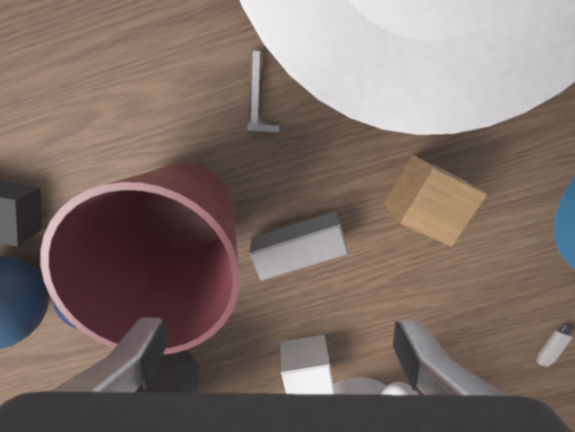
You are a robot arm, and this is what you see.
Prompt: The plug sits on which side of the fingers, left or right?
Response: right

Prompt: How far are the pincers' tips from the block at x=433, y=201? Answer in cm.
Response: 12.0 cm

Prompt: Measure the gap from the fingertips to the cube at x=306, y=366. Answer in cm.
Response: 13.5 cm

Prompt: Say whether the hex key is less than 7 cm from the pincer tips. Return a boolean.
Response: false

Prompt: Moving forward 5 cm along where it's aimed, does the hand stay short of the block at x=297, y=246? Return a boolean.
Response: true

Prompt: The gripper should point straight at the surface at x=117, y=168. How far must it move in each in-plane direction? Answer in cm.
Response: left 10.1 cm and up 3.8 cm

